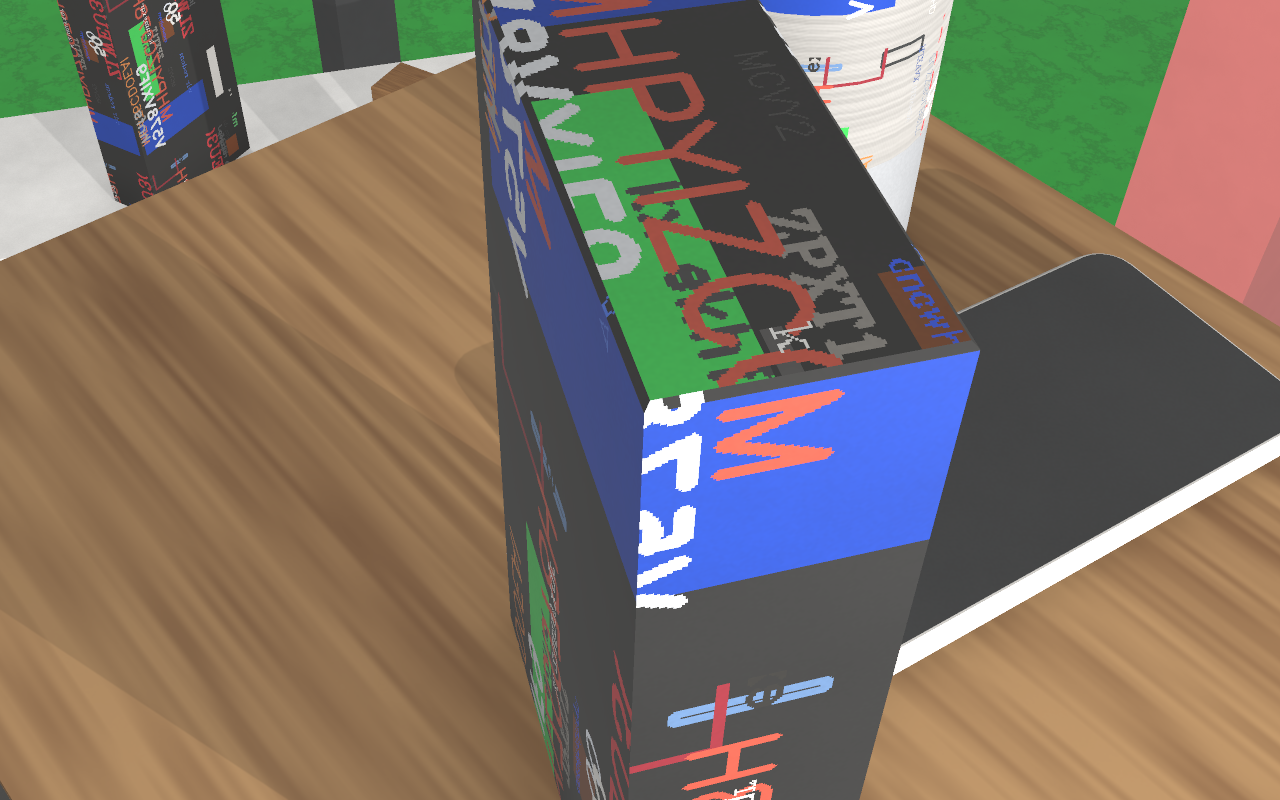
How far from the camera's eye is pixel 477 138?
425 millimetres

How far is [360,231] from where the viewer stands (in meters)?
0.40

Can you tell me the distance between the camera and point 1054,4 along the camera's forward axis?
2640 mm

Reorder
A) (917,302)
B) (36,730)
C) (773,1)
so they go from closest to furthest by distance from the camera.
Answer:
(917,302) → (36,730) → (773,1)

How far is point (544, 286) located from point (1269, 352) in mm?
251

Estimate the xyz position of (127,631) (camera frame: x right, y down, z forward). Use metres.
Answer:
(-0.106, 0.048, 0.304)

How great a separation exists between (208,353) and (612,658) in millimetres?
205

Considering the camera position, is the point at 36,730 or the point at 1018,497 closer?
the point at 36,730

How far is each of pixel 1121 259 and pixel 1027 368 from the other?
0.05 m

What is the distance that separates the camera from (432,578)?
316mm

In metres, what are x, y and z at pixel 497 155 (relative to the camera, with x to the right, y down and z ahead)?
(-0.020, -0.034, 0.207)

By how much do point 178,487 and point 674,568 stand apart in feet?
0.66

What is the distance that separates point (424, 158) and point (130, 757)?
196 millimetres

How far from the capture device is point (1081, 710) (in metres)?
0.30

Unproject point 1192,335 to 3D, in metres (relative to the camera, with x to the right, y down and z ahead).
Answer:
(0.136, -0.016, 0.363)

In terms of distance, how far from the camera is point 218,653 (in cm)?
30.1

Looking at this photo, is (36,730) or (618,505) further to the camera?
(36,730)

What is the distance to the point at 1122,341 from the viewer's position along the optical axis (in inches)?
14.21

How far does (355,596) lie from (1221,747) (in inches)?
7.05

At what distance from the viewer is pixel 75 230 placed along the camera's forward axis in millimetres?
392

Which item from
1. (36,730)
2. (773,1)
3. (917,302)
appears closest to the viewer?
(917,302)

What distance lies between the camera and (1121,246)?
399 mm
